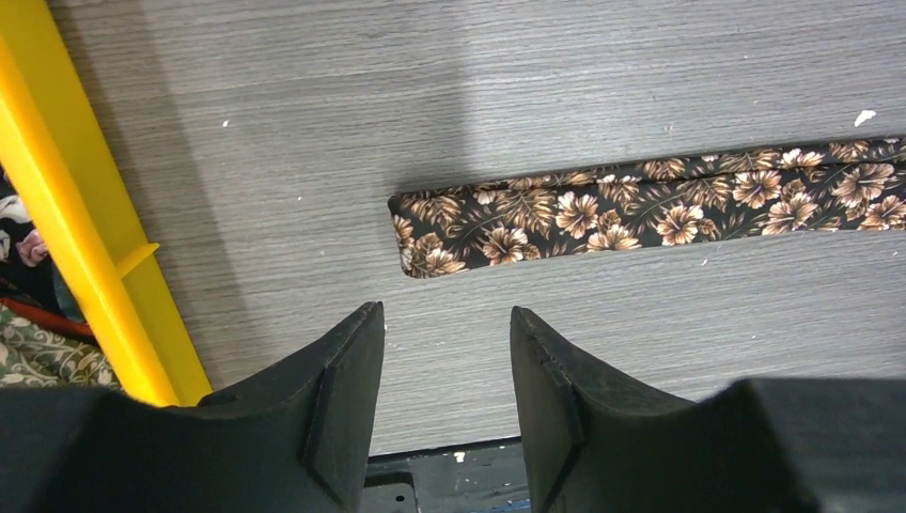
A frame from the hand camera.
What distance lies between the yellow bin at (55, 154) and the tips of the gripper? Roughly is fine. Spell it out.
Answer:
Six inches
